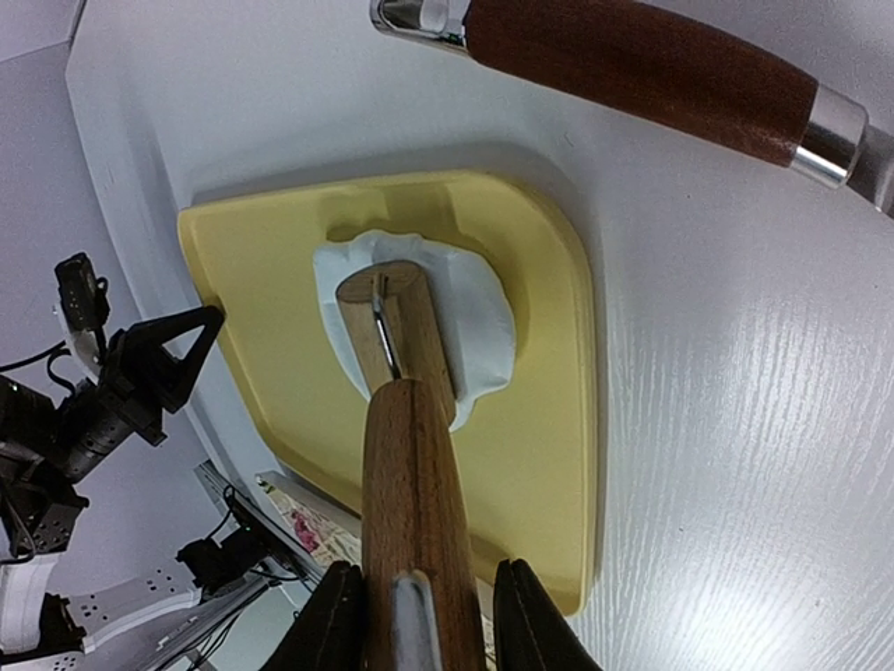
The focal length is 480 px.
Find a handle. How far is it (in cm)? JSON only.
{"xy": [414, 513], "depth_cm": 9.7}
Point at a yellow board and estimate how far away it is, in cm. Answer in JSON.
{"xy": [525, 446], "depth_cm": 18.6}
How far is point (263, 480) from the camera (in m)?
0.438
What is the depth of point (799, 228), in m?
0.087
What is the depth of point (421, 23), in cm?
10.8
